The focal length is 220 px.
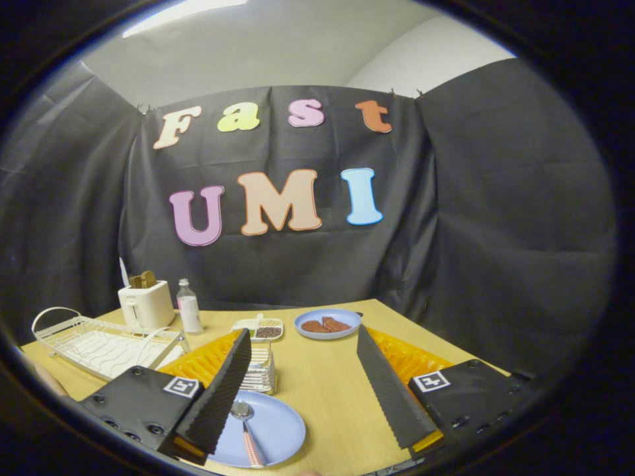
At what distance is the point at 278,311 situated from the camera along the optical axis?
761 mm

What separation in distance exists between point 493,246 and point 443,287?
342 millimetres

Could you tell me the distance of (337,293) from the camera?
3.094 feet

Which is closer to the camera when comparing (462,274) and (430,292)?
(462,274)

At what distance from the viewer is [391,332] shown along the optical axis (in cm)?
51.6

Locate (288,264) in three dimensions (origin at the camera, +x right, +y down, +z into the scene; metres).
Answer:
(-0.132, 0.138, 0.965)

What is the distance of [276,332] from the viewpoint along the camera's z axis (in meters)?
0.543

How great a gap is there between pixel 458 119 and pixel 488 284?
90.3 centimetres

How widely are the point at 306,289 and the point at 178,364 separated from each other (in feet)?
2.977

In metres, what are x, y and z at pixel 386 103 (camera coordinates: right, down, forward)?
(0.441, -0.967, 1.051)

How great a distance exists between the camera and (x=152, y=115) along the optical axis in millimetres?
906

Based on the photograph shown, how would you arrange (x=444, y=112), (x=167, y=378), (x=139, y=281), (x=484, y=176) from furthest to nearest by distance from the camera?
(x=444, y=112) → (x=484, y=176) → (x=139, y=281) → (x=167, y=378)

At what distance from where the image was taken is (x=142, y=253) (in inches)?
34.29

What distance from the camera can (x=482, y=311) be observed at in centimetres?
65.1

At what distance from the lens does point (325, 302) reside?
94.6 cm

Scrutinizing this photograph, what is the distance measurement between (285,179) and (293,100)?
2.031ft

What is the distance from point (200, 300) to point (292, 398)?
85.6cm

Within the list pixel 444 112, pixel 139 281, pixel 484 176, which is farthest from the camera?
pixel 444 112

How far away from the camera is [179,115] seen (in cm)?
94.9

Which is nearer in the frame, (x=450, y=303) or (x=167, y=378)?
(x=167, y=378)

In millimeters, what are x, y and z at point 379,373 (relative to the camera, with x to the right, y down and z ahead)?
(35, 83, 92)

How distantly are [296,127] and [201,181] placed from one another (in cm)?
58.7
